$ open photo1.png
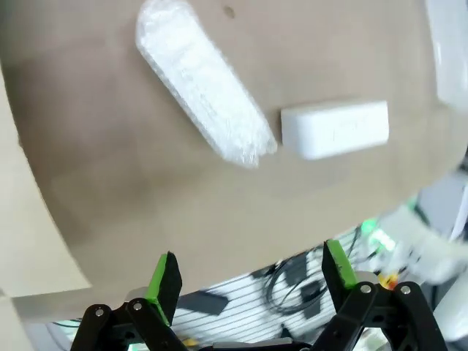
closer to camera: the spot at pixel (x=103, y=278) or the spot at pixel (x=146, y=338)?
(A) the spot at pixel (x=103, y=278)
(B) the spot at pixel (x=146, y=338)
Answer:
B
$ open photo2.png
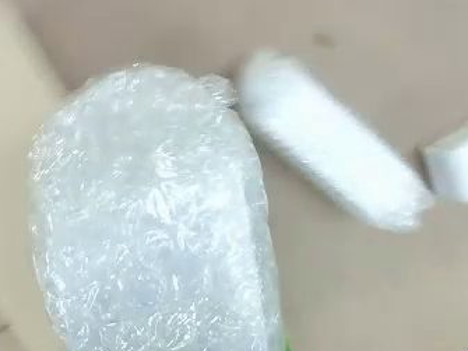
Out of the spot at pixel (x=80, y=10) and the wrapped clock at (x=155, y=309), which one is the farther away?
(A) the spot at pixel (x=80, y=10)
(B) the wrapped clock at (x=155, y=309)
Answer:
A
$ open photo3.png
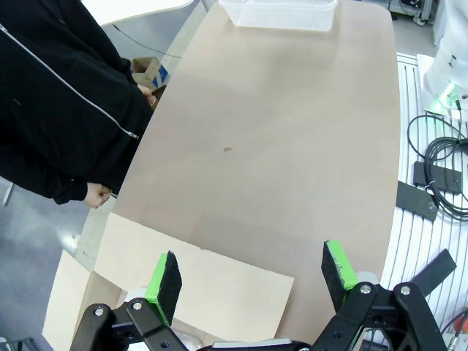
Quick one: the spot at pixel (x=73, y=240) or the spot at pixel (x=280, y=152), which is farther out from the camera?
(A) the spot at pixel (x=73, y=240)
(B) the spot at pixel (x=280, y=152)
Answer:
A
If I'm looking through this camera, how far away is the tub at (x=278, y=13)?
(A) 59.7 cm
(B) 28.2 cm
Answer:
A
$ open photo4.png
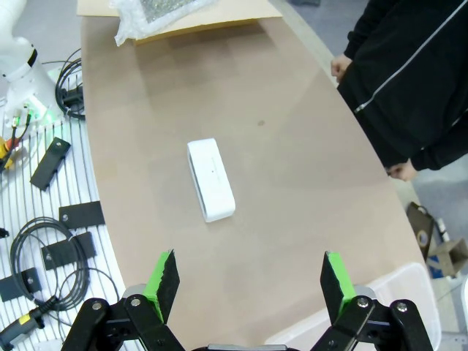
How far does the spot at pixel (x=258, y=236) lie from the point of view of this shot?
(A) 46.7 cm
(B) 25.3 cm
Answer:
A
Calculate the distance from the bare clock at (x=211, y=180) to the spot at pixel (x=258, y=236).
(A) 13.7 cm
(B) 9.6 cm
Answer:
A
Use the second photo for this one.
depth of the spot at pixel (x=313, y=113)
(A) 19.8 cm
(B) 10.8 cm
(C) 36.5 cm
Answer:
C
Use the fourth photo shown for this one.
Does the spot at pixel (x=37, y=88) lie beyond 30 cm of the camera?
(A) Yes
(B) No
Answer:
A
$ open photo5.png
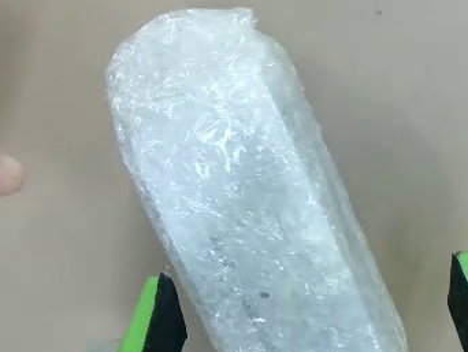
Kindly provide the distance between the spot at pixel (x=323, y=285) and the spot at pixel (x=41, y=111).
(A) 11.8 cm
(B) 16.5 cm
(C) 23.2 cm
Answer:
B
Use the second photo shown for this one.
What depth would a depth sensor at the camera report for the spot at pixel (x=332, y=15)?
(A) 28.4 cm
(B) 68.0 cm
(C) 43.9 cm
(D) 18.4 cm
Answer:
C
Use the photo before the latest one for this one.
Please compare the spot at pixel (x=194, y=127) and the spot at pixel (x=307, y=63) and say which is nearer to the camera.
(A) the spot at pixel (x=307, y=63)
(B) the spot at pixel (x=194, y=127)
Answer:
B
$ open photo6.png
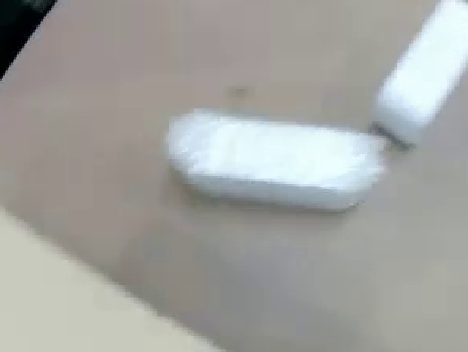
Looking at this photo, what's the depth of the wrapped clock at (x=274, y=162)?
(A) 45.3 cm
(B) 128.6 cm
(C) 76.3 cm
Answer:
A
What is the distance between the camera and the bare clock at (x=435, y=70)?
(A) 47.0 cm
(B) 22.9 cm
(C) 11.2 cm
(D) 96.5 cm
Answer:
A
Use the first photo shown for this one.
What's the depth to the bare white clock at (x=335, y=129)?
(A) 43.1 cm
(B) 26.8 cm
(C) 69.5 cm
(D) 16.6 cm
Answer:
B
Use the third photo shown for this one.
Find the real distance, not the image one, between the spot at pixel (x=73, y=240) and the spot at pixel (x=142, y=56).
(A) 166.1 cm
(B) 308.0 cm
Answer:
A
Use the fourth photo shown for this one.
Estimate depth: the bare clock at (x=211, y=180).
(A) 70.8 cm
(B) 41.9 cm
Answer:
B
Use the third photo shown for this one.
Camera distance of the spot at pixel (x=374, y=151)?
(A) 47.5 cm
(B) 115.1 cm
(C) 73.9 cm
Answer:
A
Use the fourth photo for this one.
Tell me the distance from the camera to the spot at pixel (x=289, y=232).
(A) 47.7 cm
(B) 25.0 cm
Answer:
A
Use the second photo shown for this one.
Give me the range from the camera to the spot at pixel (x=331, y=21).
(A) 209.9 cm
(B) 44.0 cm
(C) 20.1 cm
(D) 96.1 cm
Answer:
B
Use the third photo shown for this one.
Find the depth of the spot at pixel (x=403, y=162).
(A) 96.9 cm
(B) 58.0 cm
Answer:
B
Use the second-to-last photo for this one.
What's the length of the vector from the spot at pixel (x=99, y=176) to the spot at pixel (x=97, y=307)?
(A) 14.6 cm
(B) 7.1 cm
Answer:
B
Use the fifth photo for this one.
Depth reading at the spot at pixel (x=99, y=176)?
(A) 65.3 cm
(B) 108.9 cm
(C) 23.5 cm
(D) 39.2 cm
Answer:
C
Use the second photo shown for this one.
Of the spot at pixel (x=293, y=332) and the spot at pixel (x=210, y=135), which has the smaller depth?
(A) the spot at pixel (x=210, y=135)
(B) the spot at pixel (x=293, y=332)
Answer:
A
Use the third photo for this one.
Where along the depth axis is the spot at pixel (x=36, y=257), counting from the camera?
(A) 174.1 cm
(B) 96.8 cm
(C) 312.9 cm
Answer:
A
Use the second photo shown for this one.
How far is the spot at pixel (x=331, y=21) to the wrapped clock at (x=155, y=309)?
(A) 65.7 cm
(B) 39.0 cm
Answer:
B
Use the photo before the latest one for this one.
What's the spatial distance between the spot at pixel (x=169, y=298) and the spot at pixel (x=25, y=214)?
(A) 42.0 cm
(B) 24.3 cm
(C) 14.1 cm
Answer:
C
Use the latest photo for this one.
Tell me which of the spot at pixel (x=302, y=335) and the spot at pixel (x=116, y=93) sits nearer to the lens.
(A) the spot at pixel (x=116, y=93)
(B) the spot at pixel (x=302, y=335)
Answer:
B
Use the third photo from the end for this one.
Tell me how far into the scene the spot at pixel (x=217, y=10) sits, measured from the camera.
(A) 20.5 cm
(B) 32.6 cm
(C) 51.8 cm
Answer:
C
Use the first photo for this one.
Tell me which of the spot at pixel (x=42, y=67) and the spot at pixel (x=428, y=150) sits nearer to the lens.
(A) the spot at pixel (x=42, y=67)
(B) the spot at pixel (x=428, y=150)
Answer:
A
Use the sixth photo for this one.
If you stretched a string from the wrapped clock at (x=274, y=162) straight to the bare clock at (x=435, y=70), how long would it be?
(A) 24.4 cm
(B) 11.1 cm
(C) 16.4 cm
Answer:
C
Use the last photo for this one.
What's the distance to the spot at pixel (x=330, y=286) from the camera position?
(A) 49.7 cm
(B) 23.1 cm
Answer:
A
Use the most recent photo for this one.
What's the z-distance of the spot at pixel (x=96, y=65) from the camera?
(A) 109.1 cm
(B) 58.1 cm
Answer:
B
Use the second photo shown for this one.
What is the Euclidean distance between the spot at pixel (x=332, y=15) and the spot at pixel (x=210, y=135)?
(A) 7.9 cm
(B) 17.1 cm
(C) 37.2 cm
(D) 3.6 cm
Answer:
C
